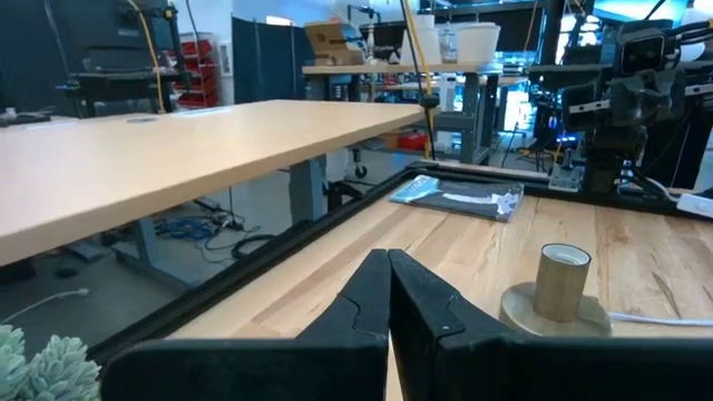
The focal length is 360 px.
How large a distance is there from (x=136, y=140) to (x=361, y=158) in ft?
9.544

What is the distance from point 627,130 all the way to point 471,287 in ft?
1.343

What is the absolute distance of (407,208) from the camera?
0.661m

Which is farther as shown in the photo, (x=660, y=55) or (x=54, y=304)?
(x=54, y=304)

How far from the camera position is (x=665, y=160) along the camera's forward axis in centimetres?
98.6

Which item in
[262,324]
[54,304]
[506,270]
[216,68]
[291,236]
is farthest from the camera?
[216,68]

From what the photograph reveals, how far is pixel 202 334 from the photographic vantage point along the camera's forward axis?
359mm

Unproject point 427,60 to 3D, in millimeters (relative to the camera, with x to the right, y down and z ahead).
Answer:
(419, -887, 2229)

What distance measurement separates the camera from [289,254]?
508 millimetres

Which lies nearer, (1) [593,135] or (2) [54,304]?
(1) [593,135]

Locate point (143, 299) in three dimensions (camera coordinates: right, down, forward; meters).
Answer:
(-1.078, 0.475, 1.782)

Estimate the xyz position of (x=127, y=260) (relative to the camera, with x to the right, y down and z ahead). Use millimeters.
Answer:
(-1366, 331, 2107)

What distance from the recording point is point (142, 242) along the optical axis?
2035 millimetres

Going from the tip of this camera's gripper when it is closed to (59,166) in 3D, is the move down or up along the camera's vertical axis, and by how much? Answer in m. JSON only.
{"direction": "up", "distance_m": 0.076}

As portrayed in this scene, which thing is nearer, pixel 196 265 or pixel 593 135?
pixel 593 135

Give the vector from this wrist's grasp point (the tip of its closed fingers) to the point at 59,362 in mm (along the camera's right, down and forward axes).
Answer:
(-154, 57, 61)

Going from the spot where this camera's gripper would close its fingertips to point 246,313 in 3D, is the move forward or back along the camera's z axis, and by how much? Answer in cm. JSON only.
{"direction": "forward", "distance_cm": 27.8}

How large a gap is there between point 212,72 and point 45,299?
3833 mm

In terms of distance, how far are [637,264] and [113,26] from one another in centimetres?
307.9

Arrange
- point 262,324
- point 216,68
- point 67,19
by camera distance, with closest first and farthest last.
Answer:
1. point 262,324
2. point 67,19
3. point 216,68

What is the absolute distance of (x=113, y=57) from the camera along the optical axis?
243.9 centimetres

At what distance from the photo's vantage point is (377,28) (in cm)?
243.0

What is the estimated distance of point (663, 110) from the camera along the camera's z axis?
434mm

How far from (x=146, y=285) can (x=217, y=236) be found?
56.7cm

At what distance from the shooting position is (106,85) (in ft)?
6.557

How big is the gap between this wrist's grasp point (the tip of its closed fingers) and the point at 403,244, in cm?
42.4

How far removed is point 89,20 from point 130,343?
2867mm
